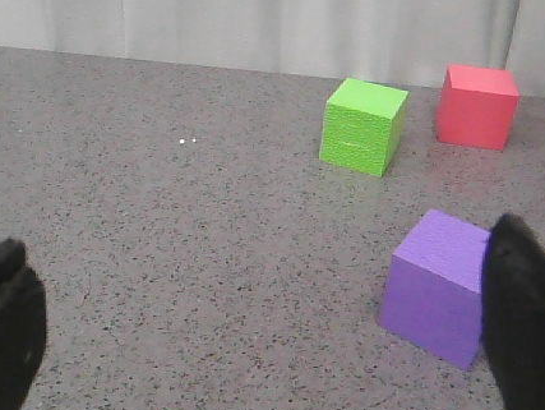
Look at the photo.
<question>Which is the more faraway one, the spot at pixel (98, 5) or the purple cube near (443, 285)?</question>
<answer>spot at pixel (98, 5)</answer>
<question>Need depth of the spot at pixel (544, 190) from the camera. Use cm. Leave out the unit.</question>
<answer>55.4</answer>
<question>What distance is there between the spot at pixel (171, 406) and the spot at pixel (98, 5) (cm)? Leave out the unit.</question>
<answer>51.0</answer>
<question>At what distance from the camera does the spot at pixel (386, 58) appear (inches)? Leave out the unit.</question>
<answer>28.1</answer>
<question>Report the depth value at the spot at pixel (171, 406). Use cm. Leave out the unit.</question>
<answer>35.2</answer>
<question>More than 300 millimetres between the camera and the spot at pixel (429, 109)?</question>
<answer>Yes</answer>
